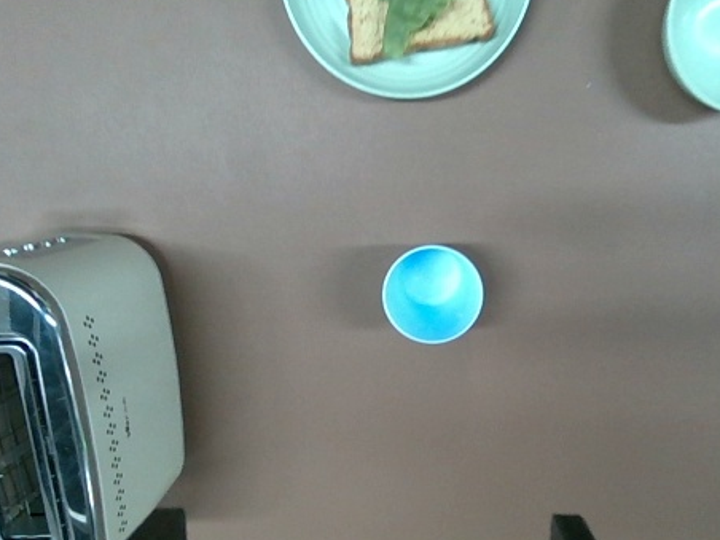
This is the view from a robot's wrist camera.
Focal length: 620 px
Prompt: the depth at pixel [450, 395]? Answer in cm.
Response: 57.2 cm

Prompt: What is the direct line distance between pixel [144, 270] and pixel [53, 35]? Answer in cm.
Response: 21.0 cm

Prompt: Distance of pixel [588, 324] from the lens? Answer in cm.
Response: 54.7 cm

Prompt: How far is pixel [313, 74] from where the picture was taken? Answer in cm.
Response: 53.4 cm

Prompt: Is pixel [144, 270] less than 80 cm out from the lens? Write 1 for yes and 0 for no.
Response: 1

